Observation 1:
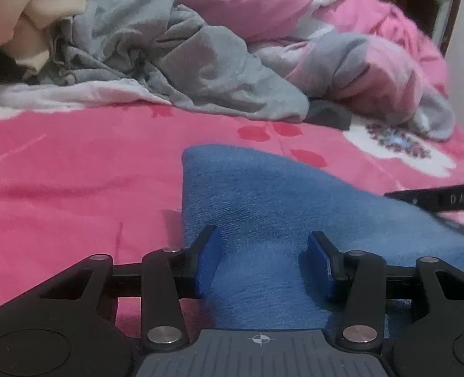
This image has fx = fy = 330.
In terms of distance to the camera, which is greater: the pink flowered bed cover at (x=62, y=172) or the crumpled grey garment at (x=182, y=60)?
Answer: the crumpled grey garment
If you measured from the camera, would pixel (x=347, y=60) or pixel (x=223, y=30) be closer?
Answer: pixel (x=223, y=30)
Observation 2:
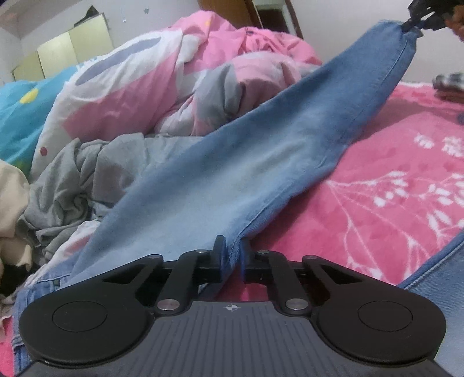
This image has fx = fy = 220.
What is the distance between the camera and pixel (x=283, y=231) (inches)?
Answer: approximately 7.8 inches
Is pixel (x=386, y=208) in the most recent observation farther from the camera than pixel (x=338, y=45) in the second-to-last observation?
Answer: no
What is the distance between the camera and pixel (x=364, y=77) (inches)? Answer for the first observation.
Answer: approximately 19.8 inches
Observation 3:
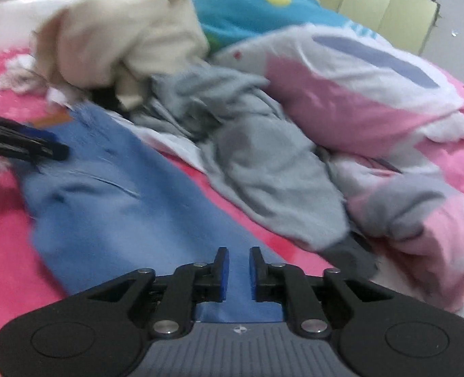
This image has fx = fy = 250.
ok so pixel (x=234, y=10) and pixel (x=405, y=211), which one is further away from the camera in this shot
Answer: pixel (x=234, y=10)
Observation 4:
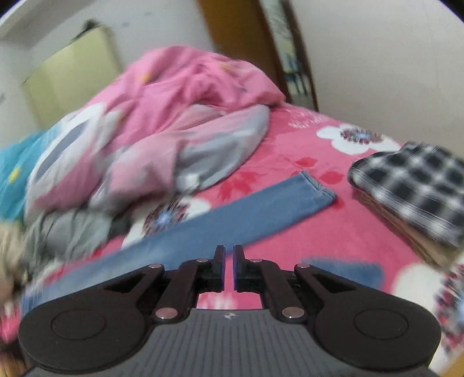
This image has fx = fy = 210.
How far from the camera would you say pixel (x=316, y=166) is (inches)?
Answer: approximately 19.3 inches
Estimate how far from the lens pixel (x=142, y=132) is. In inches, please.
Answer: approximately 26.1 inches
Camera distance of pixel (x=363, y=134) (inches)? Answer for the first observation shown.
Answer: approximately 19.7 inches
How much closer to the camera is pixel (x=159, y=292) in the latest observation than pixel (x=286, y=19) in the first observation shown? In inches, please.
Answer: 18.3 inches
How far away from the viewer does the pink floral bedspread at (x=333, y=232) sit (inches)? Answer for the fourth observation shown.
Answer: approximately 13.0 inches
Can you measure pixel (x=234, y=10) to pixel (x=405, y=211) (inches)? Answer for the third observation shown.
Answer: approximately 19.0 inches
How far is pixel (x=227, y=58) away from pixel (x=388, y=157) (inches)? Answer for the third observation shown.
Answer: approximately 13.9 inches
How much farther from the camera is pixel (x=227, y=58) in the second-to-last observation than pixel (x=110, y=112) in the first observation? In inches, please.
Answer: 3.5 inches
